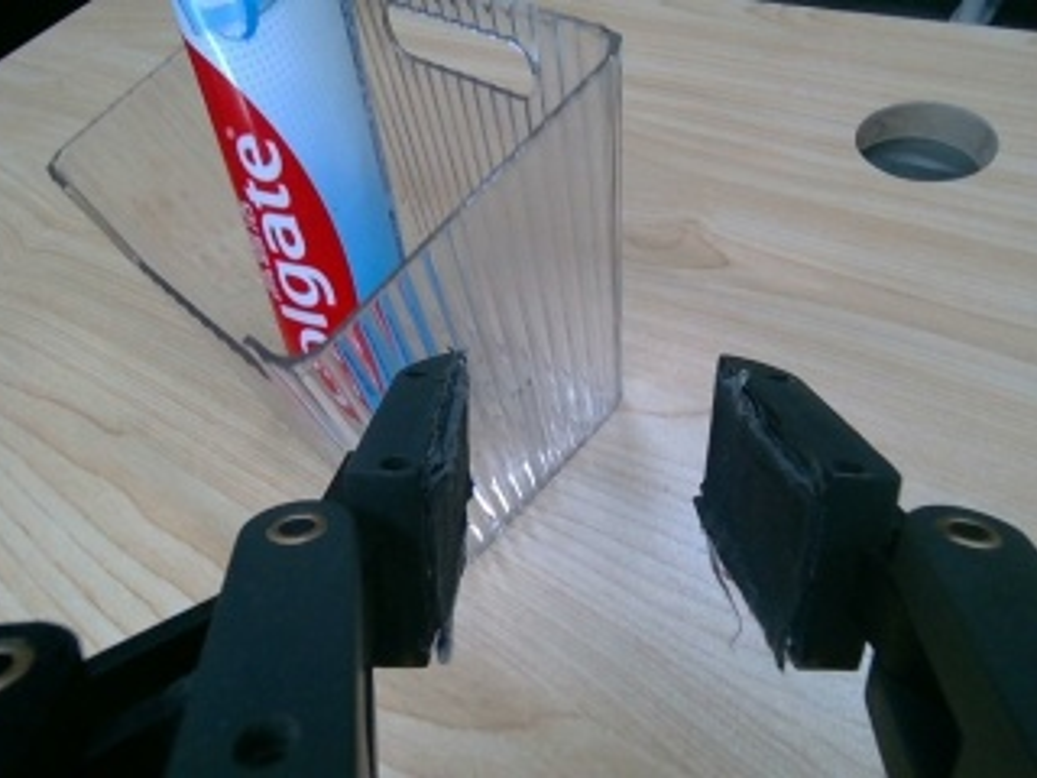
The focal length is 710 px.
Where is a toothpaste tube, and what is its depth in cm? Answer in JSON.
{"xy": [270, 47], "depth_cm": 15.7}
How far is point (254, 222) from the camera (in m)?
0.17
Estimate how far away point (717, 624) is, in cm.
18.1
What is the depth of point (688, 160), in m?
0.29
